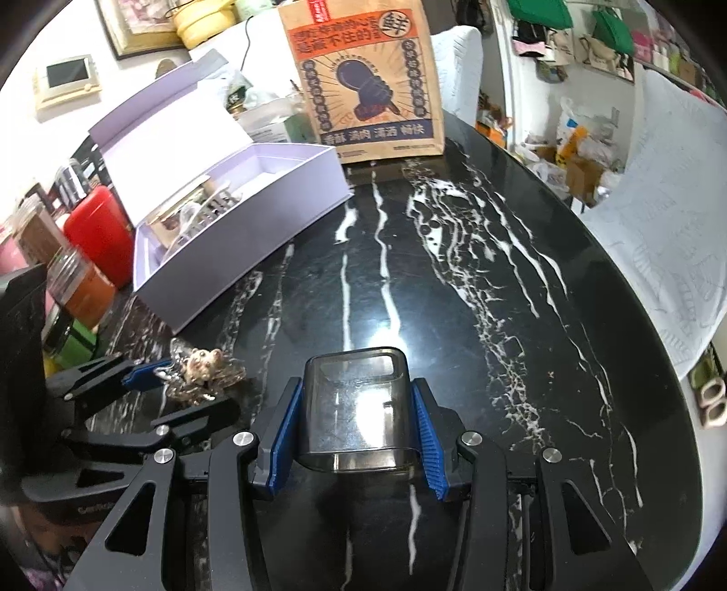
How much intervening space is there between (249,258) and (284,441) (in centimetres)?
19.0

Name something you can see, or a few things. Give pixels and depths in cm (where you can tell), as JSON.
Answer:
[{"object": "open lavender box", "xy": [255, 227], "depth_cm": 22.1}, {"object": "printed paper bag", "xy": [373, 82], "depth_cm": 23.2}, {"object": "red canister", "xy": [97, 232]}, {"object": "smoky translucent rectangular case", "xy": [358, 409], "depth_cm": 9.2}]

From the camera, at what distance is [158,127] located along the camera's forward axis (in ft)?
0.99

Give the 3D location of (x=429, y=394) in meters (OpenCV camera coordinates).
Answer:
(0.027, 0.032, 0.099)

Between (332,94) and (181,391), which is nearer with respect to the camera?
(181,391)

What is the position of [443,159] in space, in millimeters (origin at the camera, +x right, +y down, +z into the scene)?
(101, -178, 284)

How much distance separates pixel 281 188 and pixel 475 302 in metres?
0.18

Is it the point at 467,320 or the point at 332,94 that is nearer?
the point at 467,320

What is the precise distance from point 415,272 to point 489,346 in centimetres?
7.2

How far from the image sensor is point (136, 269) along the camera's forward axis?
0.654ft

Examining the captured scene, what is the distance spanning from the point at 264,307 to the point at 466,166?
9.99 inches

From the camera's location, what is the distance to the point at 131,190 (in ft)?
0.96

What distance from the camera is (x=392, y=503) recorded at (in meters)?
0.10

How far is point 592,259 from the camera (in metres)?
0.15

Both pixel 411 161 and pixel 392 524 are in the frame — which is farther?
pixel 411 161

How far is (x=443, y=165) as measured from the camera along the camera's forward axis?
10.79 inches

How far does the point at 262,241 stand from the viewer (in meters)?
0.23

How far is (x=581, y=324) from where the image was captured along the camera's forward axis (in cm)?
12.9
